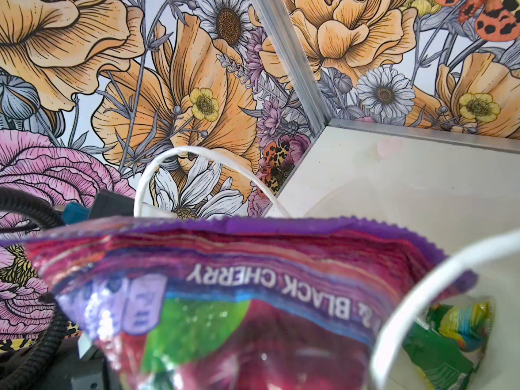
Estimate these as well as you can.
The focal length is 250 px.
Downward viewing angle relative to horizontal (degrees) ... 38
